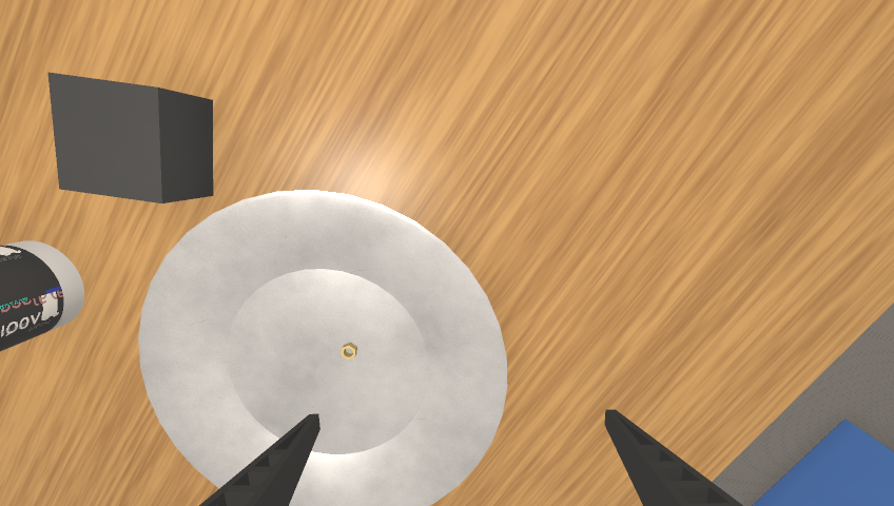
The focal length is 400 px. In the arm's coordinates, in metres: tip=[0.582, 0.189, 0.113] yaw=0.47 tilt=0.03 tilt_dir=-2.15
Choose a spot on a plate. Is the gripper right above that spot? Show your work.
Plate: pixel (286, 330)
Going straight down, the gripper lands at: (462, 299)
Offset right in the image: about -0.124 m
Offset up in the image: about -0.026 m
Image right, in the arm's axes = (cos(yaw), sin(yaw)) = (cos(0.47), sin(0.47)) = (0.892, 0.453)
Image up, in the arm's axes = (-sin(yaw), cos(yaw)) = (-0.453, 0.892)
Move = offset right * image right + offset up * image up = -0.124 * (0.892, 0.453) + (-0.026) * (-0.453, 0.892) = (-0.099, -0.079) m
New position = tip + move = (0.582, 0.189) + (-0.099, -0.079) = (0.483, 0.110) m
Length of the move = sqrt((-0.099)^2 + (-0.079)^2) = 0.127 m
Lined up (within 0.02 m)? 0.127 >= 0.02, so no
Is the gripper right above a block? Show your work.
Block: pixel (131, 139)
Going straight down, the gripper lands at: (462, 299)
Offset right in the image: about -0.173 m
Offset up in the image: about 0.101 m
Image right, in the arm's axes = (cos(yaw), sin(yaw)) = (cos(0.47), sin(0.47)) = (0.892, 0.453)
Image up, in the arm's axes = (-sin(yaw), cos(yaw)) = (-0.453, 0.892)
Move = offset right * image right + offset up * image up = -0.173 * (0.892, 0.453) + 0.101 * (-0.453, 0.892) = (-0.200, 0.012) m
New position = tip + move = (0.582, 0.189) + (-0.200, 0.012) = (0.382, 0.201) m
Length of the move = sqrt((-0.200)^2 + 0.012^2) = 0.200 m
Lined up (within 0.02 m)? 0.200 >= 0.02, so no
